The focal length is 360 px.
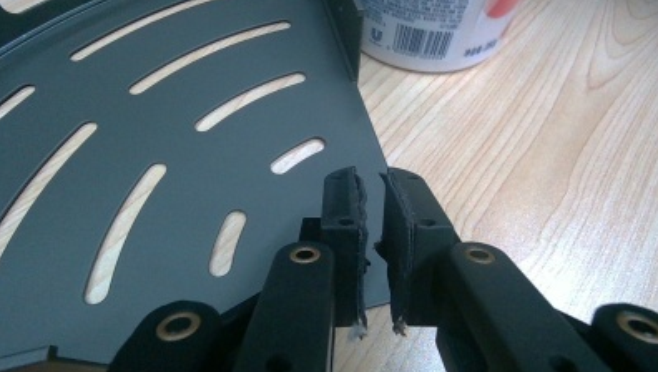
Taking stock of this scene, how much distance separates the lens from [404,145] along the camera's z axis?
0.156m

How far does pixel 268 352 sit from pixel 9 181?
153mm

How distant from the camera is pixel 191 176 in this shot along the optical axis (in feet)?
0.479

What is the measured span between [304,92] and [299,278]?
0.392ft

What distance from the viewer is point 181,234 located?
0.133m

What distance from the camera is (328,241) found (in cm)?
7.9

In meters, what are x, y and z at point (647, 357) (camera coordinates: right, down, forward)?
(0.045, 0.024, 0.050)

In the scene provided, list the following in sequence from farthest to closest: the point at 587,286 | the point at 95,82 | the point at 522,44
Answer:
the point at 522,44
the point at 95,82
the point at 587,286

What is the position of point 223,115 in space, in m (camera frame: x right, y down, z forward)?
(-0.047, -0.032, 0.163)

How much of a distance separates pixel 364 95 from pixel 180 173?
89 mm

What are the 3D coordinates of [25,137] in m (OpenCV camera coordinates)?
(-0.129, -0.021, 0.155)

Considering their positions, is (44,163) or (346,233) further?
(44,163)

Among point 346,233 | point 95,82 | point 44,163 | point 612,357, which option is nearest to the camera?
point 612,357

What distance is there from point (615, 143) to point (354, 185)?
0.137 m

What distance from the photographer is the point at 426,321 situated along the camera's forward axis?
8.1 cm

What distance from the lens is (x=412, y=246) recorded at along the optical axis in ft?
0.256

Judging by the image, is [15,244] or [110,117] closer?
[15,244]

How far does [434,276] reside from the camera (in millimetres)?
78

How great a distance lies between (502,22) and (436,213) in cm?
12.9

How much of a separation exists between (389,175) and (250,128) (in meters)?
0.077

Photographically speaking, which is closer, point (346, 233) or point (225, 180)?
point (346, 233)

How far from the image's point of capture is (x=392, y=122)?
6.41 inches

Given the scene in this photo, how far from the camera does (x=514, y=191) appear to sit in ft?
0.476
